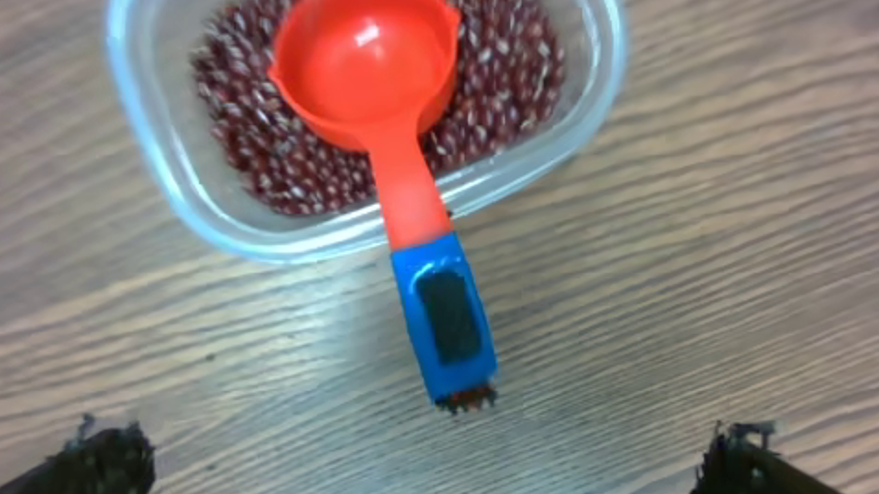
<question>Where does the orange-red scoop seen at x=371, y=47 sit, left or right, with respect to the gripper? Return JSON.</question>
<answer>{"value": "left"}</answer>
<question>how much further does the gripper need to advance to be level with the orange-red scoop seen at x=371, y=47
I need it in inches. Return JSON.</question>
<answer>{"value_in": 6.5}</answer>
